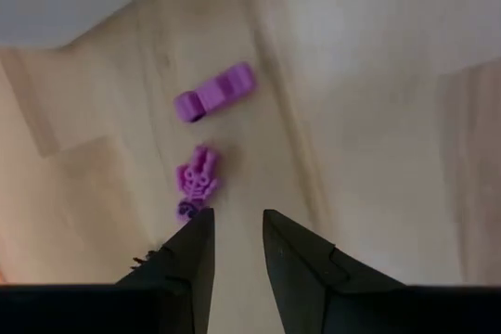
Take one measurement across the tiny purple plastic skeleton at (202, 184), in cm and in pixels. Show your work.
Physical span ≈ 1.8 cm
Endpoints: (177, 184), (218, 184)
Span in pixels = 218 - 177 = 41 px
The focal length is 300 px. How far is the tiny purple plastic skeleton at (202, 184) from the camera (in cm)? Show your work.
Distance = focal length * physical span / span in pixels = 300 * 1.8 / 41 = 13.2 cm
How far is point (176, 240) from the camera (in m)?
0.078
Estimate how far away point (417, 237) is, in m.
0.130
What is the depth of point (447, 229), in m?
0.127
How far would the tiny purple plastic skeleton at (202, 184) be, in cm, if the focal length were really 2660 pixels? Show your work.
Distance = focal length * physical span / span in pixels = 2660 * 1.8 / 41 = 116.8 cm
